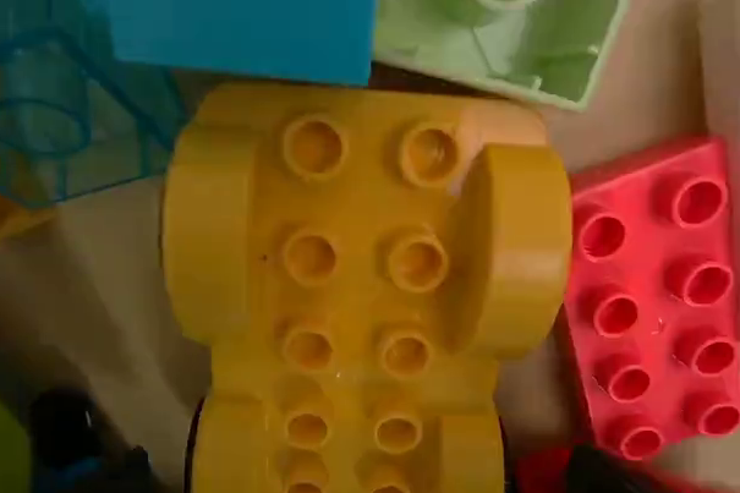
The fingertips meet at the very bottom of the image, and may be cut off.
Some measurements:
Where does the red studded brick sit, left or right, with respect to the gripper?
Easy: right.
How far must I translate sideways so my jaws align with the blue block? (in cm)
Just about 1.4 centimetres to the left.
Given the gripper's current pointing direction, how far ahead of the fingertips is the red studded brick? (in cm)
About 1.2 centimetres, forward only.
